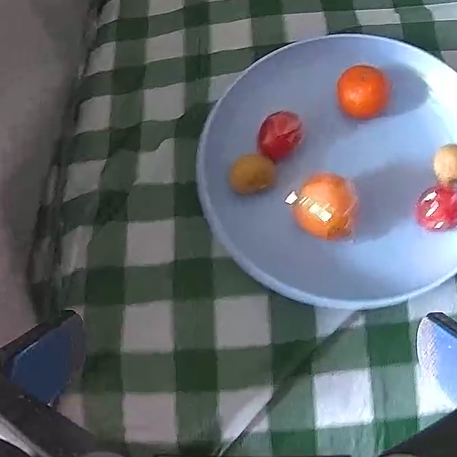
Viewed from the camera, which direction does the large round orange at (363, 86) move if it trades places with the small yellow fruit at (252, 173): right or left?

Left

If this image loads line by line from the top down, which of the small yellow fruit at (252, 173) or the large round orange at (363, 86) appears on screen first?

The large round orange

To tow the small yellow fruit at (252, 173) farther from the large round orange at (363, 86), which way should the robot drag it, left or right?

Left

Pushing it away from the image centre, which direction does the light blue plate at (390, 260) go: right or left?

Right

On a crowded shelf, which would be easier to squeeze into a gap, the large round orange at (363, 86) or the light blue plate at (390, 260)?

The large round orange

When carrying the large round orange at (363, 86) past obstacles, does the arm need more clearance than with the light blue plate at (390, 260)?

No

